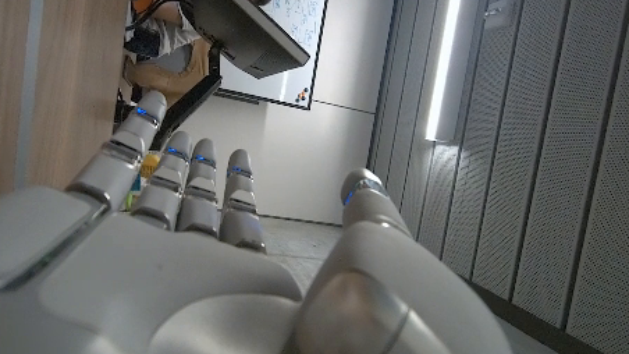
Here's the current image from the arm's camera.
> what's the real distance the surface at 355,106 to the surface at 274,237
Measure in centimetres. Round it. Don't use digits.
one hundred eighteen centimetres
> Between the surface at 355,106 and the surface at 274,237, which is nearer the lens?
the surface at 274,237
> camera to the surface at 304,239 distance pls
Measure in centimetres. Round it. Don't use digits.
two hundred three centimetres
> How far away does the surface at 372,156 sit from the point where this was shot? Measure in centimetres. Round it. Don't use digits.
two hundred fifty-five centimetres
